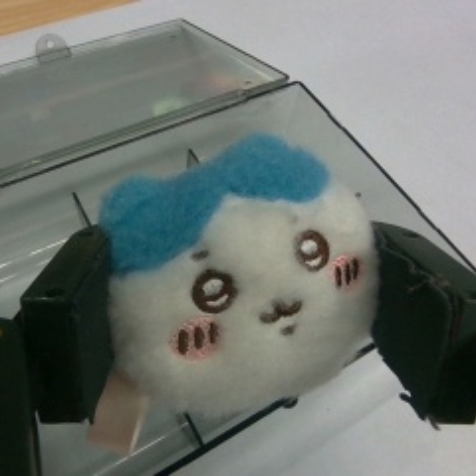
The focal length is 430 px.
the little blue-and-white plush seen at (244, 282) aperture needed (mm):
51
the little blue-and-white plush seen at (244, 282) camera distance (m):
0.074
